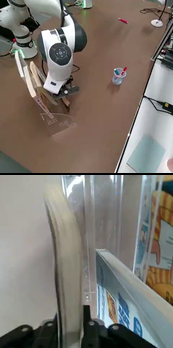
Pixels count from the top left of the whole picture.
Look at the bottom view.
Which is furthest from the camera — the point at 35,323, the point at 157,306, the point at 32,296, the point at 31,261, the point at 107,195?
the point at 35,323

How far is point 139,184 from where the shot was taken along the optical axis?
0.289m

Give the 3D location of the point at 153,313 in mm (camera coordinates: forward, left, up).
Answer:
(127, -60, -47)

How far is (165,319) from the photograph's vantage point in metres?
0.115

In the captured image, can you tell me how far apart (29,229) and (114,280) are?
244 mm

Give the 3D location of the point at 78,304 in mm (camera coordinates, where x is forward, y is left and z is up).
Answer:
(111, 7, -34)

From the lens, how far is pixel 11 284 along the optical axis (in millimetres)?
400

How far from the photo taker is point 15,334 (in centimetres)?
9.6

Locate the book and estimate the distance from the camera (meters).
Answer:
(64, 265), 0.101 meters

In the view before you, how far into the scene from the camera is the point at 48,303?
43.5cm

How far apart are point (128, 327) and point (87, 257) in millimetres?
216

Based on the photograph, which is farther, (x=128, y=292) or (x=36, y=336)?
(x=128, y=292)

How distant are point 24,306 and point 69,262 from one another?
0.409 meters

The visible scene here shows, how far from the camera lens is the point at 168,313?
12.0 centimetres

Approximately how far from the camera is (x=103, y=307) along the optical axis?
27.7 centimetres

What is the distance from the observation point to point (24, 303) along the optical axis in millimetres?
433

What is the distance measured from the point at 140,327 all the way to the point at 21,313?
0.424 meters

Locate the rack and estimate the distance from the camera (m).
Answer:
(90, 218), 0.319 m

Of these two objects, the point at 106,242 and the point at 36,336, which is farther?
the point at 106,242
